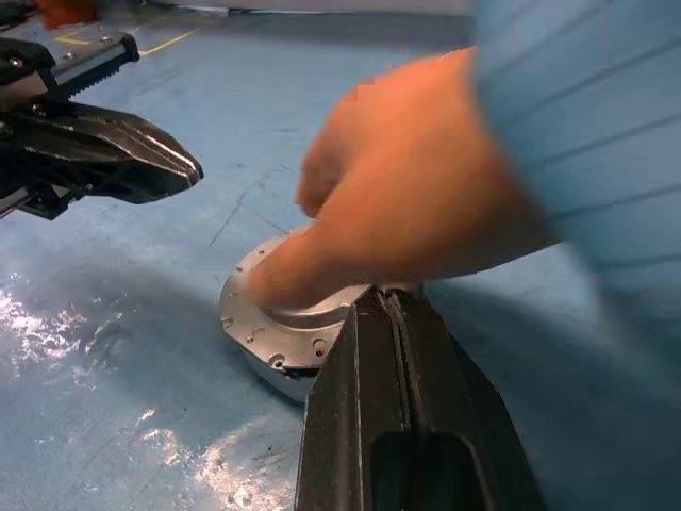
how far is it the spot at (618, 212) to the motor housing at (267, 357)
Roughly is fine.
approx 14 centimetres
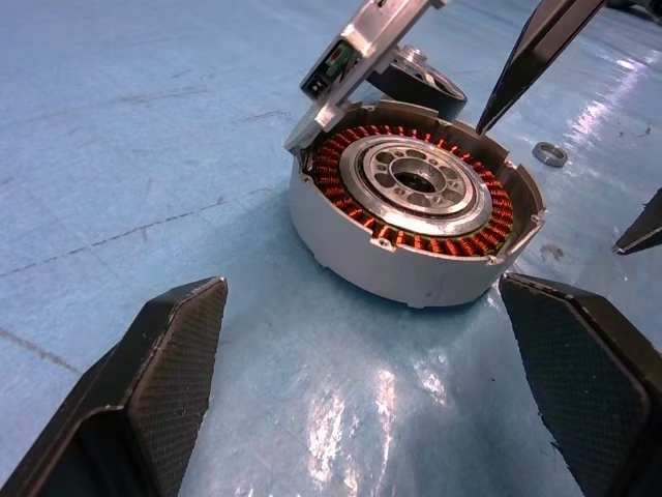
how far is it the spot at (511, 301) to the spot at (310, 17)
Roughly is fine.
approx 34 centimetres
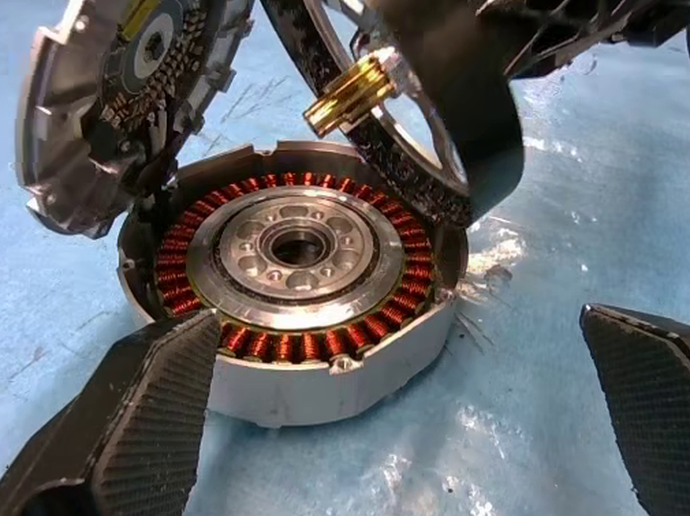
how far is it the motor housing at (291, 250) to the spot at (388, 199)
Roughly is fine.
approx 4 centimetres
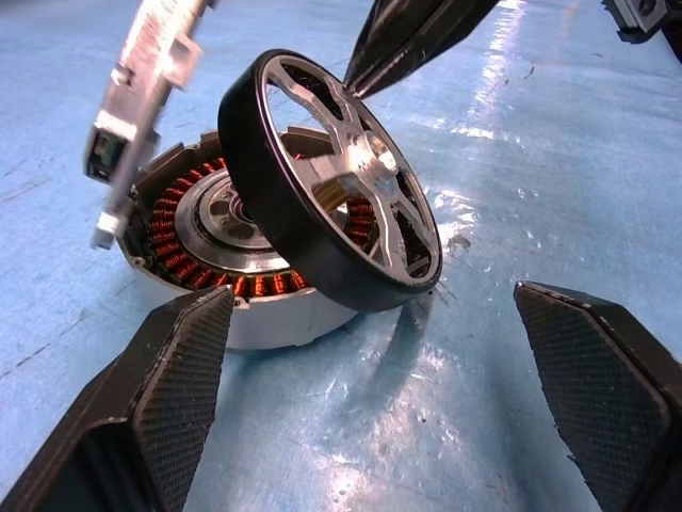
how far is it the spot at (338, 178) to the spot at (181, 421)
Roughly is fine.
approx 7 centimetres
